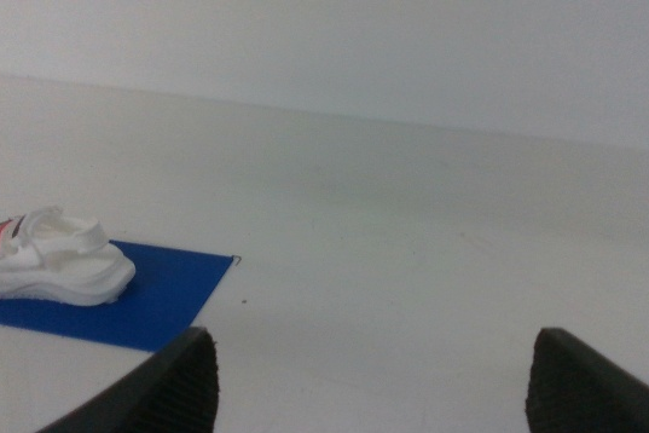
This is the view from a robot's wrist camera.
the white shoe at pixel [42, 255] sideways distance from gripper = Left 20.0 cm
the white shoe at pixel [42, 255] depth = 34.9 cm
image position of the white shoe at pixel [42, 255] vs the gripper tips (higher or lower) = Higher
